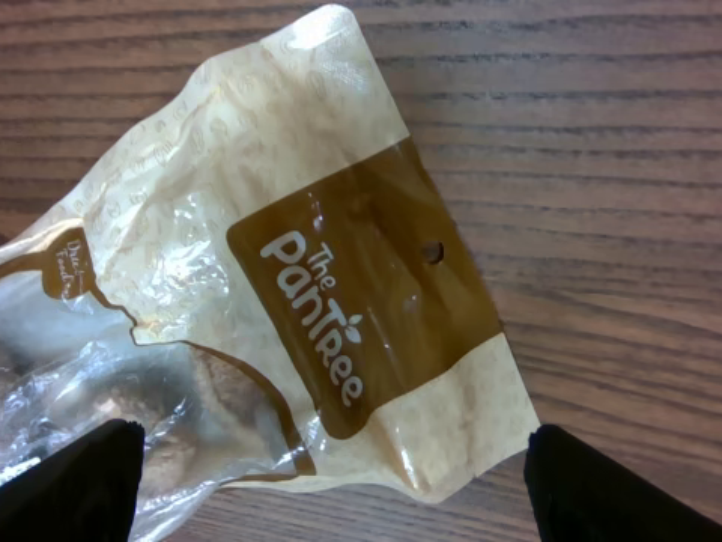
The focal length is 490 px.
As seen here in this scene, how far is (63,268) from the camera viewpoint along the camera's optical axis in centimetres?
13.8

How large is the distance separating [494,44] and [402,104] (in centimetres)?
3.0

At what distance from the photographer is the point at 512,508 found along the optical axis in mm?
178

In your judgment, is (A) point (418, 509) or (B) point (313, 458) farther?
(A) point (418, 509)

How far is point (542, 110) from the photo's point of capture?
14.4 cm

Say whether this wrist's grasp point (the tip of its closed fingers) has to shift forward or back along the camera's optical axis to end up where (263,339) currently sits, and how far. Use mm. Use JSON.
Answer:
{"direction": "forward", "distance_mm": 35}

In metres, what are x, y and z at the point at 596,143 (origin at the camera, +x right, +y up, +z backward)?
(0.068, 0.037, -0.145)

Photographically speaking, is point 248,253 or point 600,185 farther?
point 600,185

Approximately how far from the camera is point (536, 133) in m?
0.15

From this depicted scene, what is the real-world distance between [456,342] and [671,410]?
0.08m

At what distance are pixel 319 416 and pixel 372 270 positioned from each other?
0.04 m

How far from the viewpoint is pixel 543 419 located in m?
0.17

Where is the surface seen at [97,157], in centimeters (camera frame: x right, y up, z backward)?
(-8.7, 3.8, -15.6)

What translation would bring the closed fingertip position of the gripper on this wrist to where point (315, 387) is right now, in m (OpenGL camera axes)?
(-0.008, 0.003, -0.037)

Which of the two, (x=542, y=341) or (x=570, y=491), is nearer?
(x=570, y=491)

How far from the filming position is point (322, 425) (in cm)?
13.7

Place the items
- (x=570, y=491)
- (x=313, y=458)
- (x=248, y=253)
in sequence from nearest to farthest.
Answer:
(x=570, y=491), (x=248, y=253), (x=313, y=458)

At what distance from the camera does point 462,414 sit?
0.518 ft

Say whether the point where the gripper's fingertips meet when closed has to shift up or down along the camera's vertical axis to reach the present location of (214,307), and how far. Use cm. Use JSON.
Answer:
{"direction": "up", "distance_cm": 2.5}

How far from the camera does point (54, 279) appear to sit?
13.9cm

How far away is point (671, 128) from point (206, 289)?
13.8 centimetres

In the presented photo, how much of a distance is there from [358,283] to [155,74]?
0.09 m

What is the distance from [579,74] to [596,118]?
1.3 centimetres

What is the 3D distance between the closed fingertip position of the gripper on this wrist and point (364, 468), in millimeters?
59

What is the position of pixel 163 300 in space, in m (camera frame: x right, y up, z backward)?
(-0.054, -0.008, -0.131)

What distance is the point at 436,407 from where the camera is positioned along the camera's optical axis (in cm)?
15.1

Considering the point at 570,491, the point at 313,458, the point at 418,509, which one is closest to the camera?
the point at 570,491
